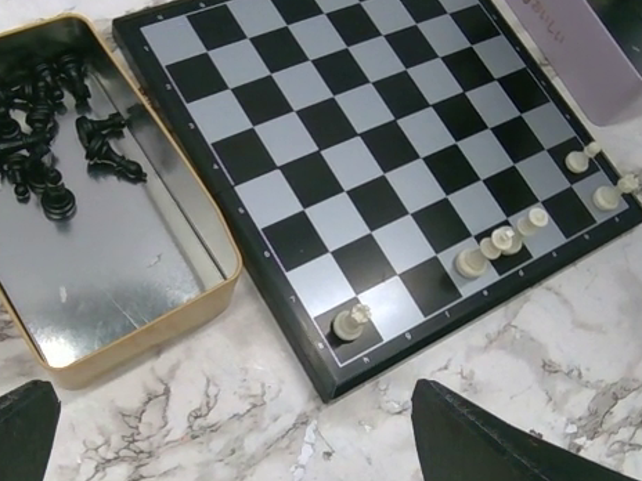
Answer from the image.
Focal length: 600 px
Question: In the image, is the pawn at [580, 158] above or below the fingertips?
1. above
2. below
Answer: 1. above

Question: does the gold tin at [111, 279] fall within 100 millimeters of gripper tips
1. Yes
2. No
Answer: 2. No

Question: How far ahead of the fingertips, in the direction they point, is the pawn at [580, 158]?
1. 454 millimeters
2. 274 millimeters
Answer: 2. 274 millimeters

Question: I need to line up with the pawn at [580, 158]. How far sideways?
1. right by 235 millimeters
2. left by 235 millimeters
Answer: 1. right by 235 millimeters

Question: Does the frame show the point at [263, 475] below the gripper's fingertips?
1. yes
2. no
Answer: 1. yes

